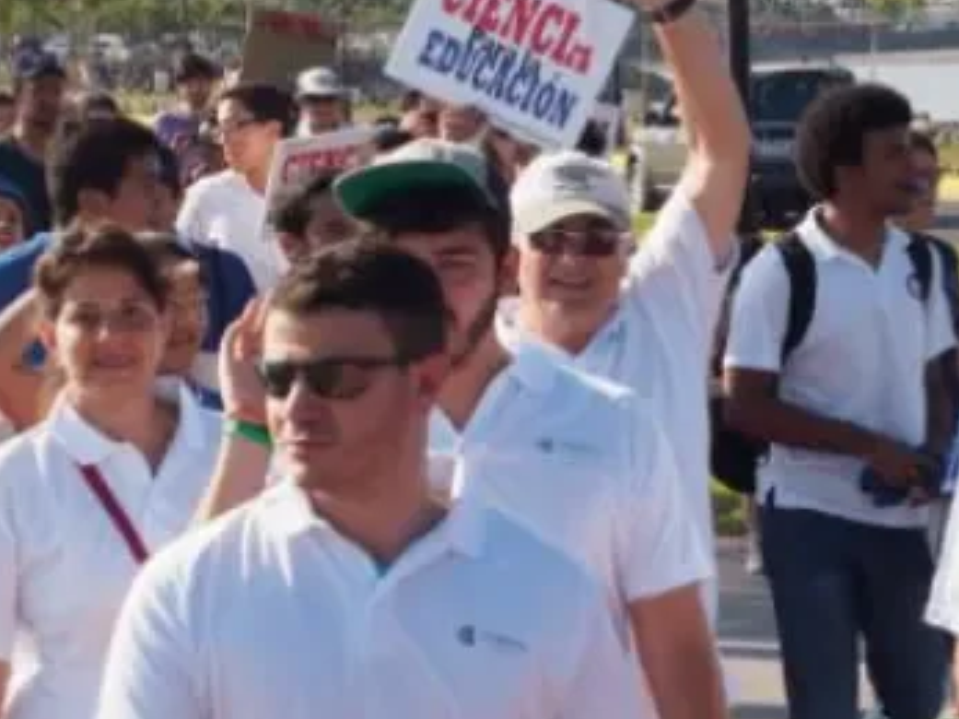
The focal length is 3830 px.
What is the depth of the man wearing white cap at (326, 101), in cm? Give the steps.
Edges: (322, 66), (322, 134)
Real size ≈ 29.6 cm
Size in the image = 134 - 66 = 68 px
Distance = focal length · real size / size in the image = 3830 · 29.6 / 68 = 1667.2 cm
